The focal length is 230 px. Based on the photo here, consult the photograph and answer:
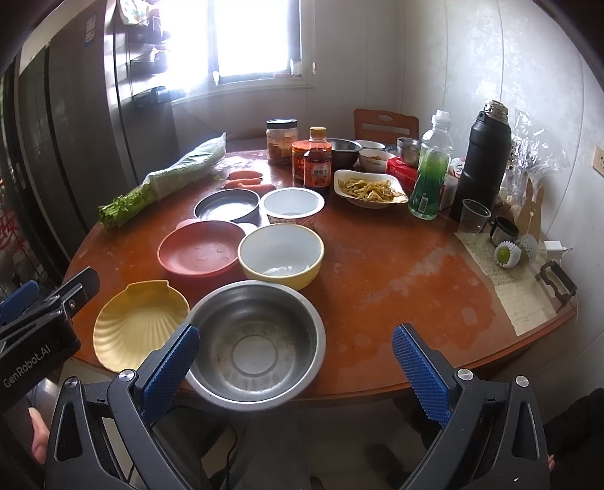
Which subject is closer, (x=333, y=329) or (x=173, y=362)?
(x=173, y=362)

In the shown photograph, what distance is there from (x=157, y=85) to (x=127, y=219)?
1090 millimetres

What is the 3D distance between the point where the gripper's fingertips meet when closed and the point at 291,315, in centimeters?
12.6

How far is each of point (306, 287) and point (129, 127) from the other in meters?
1.14

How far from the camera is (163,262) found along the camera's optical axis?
315mm

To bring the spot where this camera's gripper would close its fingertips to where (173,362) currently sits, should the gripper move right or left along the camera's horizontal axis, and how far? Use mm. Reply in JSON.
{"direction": "left", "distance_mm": 54}

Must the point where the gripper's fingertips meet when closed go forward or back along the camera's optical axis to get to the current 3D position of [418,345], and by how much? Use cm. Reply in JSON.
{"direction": "back", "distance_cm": 4.4}

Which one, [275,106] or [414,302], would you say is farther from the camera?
[275,106]

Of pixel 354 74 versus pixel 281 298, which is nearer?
pixel 281 298

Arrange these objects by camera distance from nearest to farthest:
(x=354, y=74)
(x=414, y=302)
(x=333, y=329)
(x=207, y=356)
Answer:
1. (x=207, y=356)
2. (x=333, y=329)
3. (x=414, y=302)
4. (x=354, y=74)

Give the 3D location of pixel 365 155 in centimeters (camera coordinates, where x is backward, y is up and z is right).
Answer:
(-63.4, 30.8, 20.2)

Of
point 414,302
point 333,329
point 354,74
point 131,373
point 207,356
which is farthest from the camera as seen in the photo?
point 354,74

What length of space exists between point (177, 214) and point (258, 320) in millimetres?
351

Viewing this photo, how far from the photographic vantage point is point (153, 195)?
0.49m

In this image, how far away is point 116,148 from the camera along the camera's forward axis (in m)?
0.71

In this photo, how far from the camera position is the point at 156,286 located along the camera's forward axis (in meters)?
0.28

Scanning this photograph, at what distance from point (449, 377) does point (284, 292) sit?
202mm

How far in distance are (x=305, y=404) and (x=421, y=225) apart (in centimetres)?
39.7

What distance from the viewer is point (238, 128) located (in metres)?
1.31

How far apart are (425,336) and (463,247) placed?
242 millimetres

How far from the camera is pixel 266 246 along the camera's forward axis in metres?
0.34

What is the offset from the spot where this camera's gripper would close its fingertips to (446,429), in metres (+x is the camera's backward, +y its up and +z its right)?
(0.087, -0.012, 0.041)

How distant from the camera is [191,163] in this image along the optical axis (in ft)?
1.81

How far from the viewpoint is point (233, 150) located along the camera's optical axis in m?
1.35

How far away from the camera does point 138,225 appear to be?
444 mm

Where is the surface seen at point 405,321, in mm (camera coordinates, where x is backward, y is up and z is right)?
(-267, -81, 137)

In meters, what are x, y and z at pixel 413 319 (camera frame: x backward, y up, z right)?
(-0.268, -0.080, 0.150)
